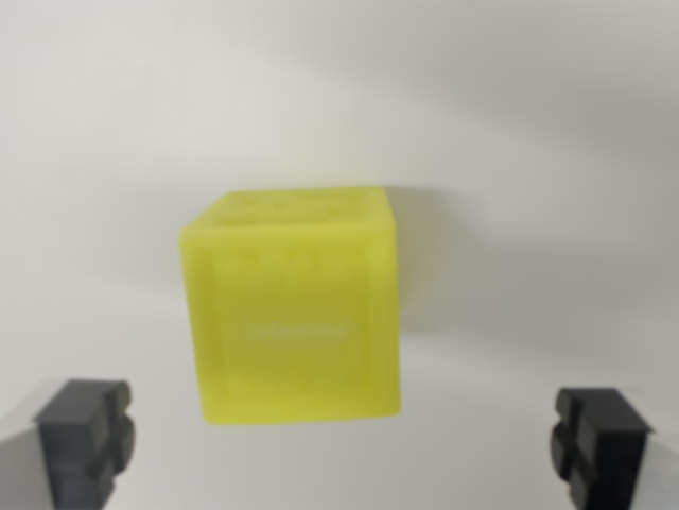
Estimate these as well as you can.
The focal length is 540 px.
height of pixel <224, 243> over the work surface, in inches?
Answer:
~1.9 in
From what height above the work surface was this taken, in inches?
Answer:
~7.1 in
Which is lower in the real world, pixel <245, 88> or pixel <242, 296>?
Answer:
Pixel <245, 88>
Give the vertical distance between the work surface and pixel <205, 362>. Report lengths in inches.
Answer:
~2.0 in
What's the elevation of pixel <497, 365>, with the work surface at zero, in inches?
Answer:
~0.0 in
